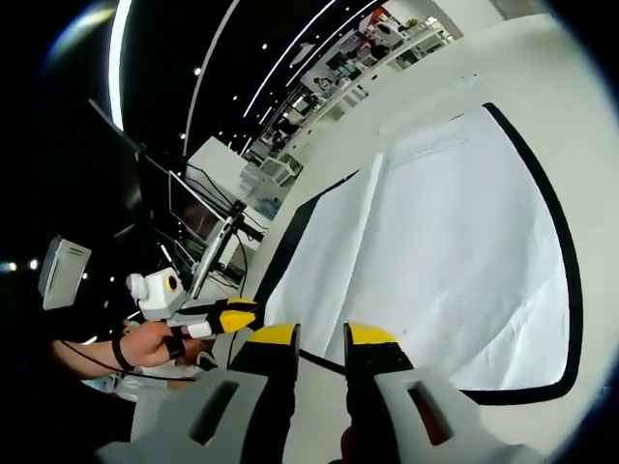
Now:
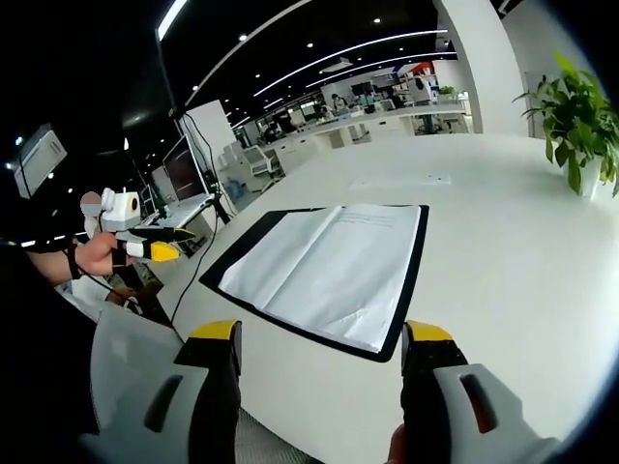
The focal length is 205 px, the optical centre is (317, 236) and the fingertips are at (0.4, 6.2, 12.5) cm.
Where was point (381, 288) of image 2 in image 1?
[529, 249]
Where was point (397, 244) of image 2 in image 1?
[495, 156]
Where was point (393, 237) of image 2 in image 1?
[481, 150]
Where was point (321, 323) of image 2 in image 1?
[448, 366]
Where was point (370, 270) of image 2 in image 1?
[488, 218]
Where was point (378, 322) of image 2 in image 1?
[555, 324]
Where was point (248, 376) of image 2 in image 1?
out of view
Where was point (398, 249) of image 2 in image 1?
[506, 164]
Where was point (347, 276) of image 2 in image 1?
[453, 246]
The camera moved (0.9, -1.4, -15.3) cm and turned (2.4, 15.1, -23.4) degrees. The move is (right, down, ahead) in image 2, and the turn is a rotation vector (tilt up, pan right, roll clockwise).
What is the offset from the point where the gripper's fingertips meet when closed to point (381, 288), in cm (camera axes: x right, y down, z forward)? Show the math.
Same point in image 1: (529, 249)
Lens distortion: too large to triangulate
Depth ≈ 25.3 cm
Right of the camera ≈ 8.3 cm
Down from the camera ≈ 6.8 cm
Offset = (right, down, depth) − fingertips = (8.3, 6.8, 25.3) − (0.4, 6.2, 12.5) = (7.9, 0.6, 12.8) cm
Would the fingertips close on that exact spot? no
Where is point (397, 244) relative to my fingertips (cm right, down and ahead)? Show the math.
Same point in image 1: (495, 156)
Lens distortion: too large to triangulate
Depth ≈ 31.7 cm
Right of the camera ≈ 13.0 cm
Down from the camera ≈ 1.2 cm
Offset = (right, down, depth) − fingertips = (13.0, 1.2, 31.7) − (0.4, 6.2, 12.5) = (12.6, -5.0, 19.2) cm
Would the fingertips close on that exact spot? no
